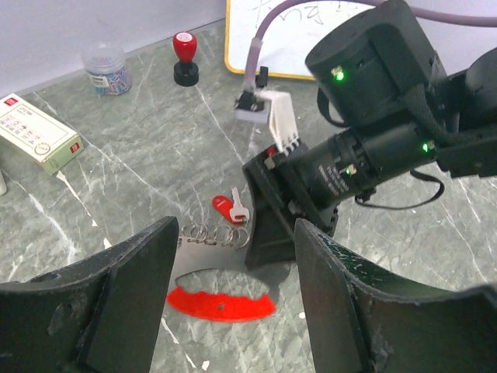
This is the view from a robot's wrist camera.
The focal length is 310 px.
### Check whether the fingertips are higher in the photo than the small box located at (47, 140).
No.

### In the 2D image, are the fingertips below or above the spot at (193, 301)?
Above.

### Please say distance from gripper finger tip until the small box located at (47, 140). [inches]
13.2 in.

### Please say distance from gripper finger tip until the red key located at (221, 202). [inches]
9.4 in.

